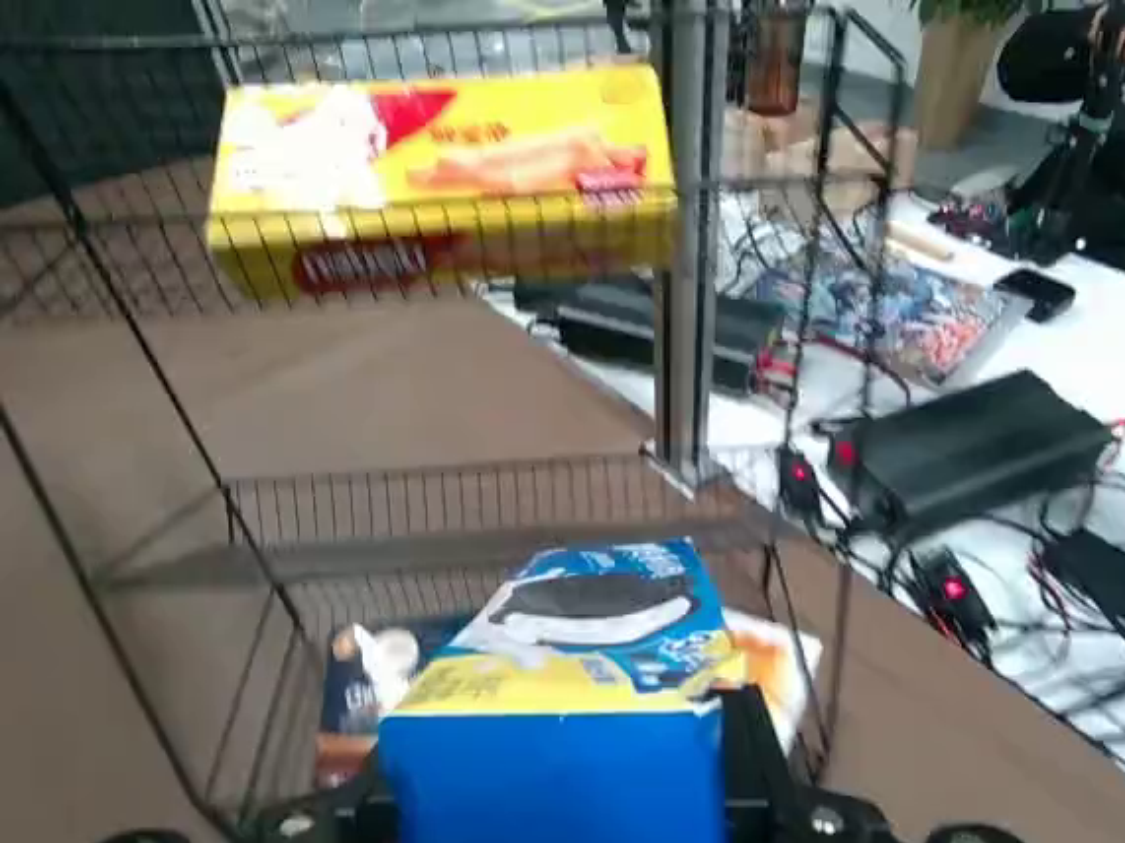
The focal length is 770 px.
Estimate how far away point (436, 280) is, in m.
0.341
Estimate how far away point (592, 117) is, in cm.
34.1
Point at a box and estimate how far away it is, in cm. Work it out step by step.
Pixel: (357, 186)
Edges: (211, 196), (671, 170)
Span in the image = √((671 − 211)² + (196 − 170)²) = 461 px
Actual span ≈ 19.6 cm
Distance = focal length × actual span / span in the image = 770 × 19.6 / 461 = 32.7 cm
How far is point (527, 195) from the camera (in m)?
0.318
